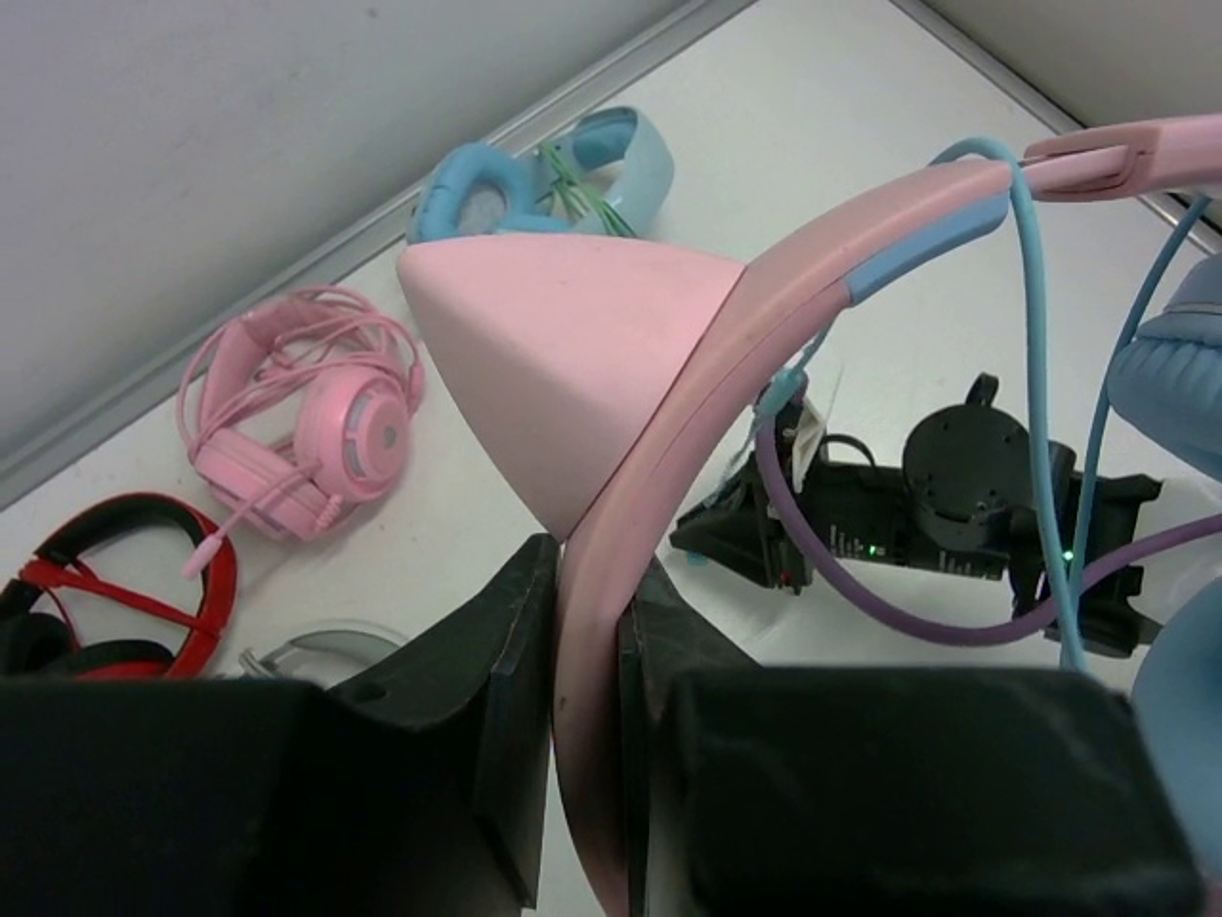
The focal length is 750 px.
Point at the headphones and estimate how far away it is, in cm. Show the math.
Pixel: (482, 190)
Endpoints: (430, 177), (673, 170)
Size in pixels = sqrt((673 - 430)^2 + (177 - 170)^2) = 243 px
Real size: about 18.8 cm
Depth = focal length * real size / size in pixels = 750 * 18.8 / 243 = 58.0 cm
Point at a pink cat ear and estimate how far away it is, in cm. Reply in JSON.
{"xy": [562, 339], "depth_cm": 11.6}
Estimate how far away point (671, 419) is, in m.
0.10
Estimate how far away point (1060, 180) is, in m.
0.11
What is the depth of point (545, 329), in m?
0.12
